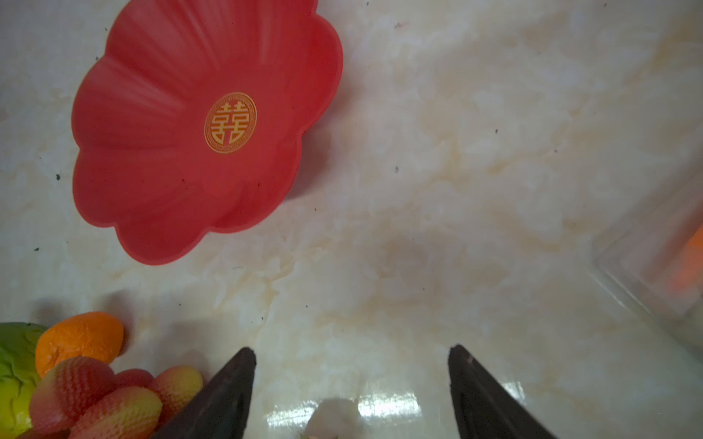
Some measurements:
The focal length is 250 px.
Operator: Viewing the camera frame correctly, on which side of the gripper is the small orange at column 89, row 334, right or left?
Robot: left
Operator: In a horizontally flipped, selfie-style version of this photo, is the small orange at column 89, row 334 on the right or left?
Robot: right
